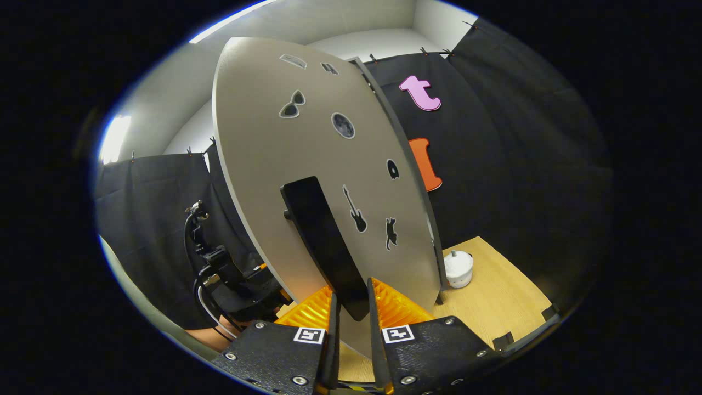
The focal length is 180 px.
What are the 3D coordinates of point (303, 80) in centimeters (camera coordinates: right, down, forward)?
(-5.4, -15.1, 14.3)

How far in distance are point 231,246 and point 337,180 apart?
81.5cm

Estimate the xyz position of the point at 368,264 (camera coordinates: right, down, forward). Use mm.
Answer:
(15, 68, 157)

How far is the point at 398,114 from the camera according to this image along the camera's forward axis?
29.33 inches

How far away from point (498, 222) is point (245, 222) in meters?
1.14

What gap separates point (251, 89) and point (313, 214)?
0.417 ft

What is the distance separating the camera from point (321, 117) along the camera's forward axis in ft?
0.51

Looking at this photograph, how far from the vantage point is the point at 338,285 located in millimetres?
110

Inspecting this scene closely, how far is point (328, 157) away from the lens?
0.15 metres

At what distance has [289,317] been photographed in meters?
0.07

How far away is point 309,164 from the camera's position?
5.25 inches

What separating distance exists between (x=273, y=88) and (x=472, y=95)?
1.08 m

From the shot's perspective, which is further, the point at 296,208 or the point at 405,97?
the point at 405,97

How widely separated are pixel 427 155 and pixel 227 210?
3.281ft

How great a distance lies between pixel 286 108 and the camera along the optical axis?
0.12 metres

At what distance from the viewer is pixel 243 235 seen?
0.68 metres

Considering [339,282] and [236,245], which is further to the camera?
[236,245]

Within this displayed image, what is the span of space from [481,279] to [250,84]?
808 millimetres

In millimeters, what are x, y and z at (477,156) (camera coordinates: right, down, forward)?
(655, -271, 714)

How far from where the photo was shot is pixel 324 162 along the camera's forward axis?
0.15 meters

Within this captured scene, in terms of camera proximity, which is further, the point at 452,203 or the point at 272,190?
the point at 452,203
